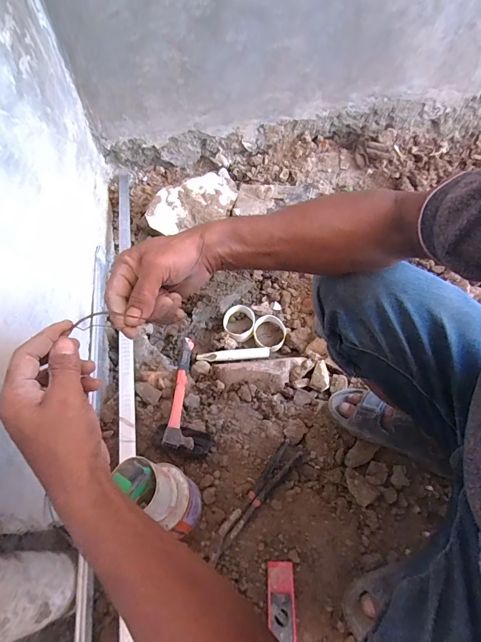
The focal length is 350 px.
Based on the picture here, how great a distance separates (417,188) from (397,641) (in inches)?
44.66

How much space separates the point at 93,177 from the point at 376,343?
33.28 inches

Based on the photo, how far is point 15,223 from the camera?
505 millimetres

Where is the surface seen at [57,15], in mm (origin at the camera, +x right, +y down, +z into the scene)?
(-402, -671, 766)

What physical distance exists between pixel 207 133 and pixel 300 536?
103.1 cm

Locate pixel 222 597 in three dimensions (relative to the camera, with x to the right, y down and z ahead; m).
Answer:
(-0.013, 0.203, 0.256)

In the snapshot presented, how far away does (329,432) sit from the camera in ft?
2.232

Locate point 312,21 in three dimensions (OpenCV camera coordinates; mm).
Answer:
(179, -741, 863)

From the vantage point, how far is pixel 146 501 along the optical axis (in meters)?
0.465

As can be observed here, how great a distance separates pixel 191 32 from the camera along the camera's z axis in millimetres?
822

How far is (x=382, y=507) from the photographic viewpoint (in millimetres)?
591

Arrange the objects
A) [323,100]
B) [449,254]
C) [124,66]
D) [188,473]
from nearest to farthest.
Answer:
[449,254], [188,473], [124,66], [323,100]

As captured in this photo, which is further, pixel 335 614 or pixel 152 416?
pixel 152 416

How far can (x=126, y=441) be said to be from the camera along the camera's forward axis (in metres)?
0.655

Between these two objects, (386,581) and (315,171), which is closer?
(386,581)

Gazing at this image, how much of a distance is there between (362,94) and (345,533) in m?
1.110

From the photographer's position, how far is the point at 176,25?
31.57 inches

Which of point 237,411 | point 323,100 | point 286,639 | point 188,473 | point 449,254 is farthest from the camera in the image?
point 323,100

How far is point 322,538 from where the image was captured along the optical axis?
576mm

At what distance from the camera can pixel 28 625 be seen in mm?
402

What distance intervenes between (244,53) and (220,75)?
0.080 metres

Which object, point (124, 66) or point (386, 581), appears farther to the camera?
point (124, 66)

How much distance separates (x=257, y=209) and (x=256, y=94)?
1.001 feet
